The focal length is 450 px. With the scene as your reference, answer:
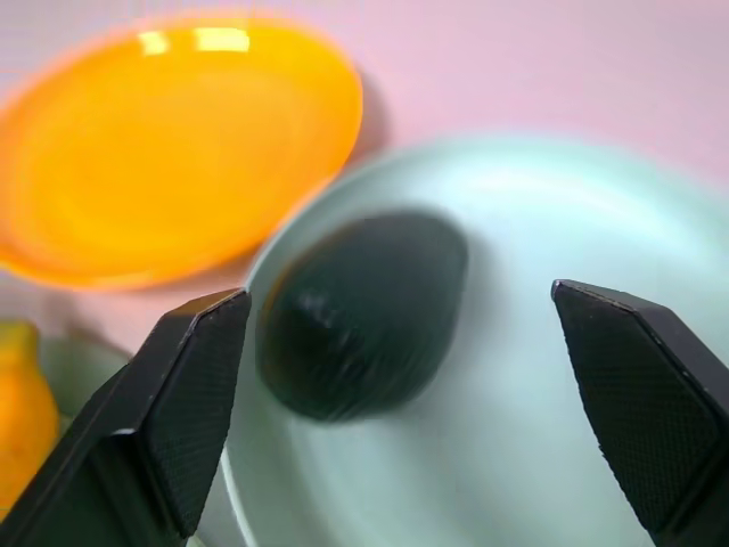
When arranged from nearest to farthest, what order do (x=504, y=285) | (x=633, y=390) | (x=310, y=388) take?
(x=633, y=390), (x=310, y=388), (x=504, y=285)

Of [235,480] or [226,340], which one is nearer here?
[226,340]

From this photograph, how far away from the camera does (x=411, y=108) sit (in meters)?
0.238

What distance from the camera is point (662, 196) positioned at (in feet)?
0.536

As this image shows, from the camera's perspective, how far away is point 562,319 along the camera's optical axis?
101 mm

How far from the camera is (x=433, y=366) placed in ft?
0.427

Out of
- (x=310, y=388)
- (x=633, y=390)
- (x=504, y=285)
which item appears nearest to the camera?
(x=633, y=390)

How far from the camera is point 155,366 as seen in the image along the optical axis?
0.065 metres

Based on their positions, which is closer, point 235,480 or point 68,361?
point 235,480

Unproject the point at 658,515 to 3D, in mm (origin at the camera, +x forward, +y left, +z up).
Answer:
(68, -46, -37)

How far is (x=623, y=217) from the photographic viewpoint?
0.558 feet

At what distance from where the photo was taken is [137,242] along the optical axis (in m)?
0.204

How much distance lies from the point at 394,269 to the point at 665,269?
0.105m

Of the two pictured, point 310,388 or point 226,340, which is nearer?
point 226,340

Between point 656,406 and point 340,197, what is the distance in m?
0.132

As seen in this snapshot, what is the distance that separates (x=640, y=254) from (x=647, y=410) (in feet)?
0.369

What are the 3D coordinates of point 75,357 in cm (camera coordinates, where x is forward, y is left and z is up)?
(17.4, 11.1, -3.3)

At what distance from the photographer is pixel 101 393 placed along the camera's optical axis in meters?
0.062

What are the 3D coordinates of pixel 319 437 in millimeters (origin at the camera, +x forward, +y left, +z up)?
(141, 12, -52)

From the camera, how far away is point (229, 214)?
0.675 ft

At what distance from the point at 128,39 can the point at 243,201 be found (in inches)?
6.29

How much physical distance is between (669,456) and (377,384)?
6.6 centimetres

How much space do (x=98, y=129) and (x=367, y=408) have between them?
9.27 inches
